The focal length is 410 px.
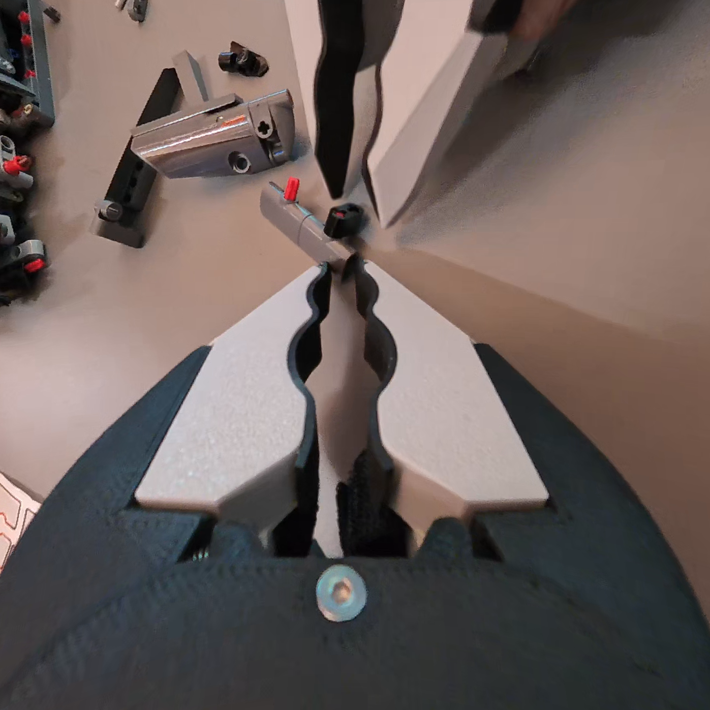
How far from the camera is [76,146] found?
7.86 inches

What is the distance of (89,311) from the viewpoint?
0.634ft

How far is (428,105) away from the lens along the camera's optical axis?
0.094 m

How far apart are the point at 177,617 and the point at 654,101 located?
0.570ft

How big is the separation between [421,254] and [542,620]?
11.5 cm

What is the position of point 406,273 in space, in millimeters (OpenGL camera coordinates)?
(19, 31, -146)

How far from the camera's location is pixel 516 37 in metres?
0.101

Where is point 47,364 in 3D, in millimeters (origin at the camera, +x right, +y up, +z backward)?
(-153, -3, -201)

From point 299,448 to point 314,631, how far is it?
1.11 inches

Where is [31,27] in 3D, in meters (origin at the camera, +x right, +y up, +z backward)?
(-0.181, 0.183, -0.203)

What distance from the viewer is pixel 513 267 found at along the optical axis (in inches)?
5.31

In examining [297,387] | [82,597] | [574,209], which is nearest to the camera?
[82,597]

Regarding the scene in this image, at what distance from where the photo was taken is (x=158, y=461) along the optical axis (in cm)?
7.1

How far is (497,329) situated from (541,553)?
3.40 inches

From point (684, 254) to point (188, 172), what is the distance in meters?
0.177

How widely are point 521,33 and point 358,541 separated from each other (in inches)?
6.25

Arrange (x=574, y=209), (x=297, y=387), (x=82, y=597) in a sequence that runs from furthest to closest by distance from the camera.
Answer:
1. (x=574, y=209)
2. (x=297, y=387)
3. (x=82, y=597)

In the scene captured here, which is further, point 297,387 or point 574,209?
point 574,209

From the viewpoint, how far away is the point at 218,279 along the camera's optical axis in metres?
0.171

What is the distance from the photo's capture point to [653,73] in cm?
12.2

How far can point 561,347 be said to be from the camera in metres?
0.131
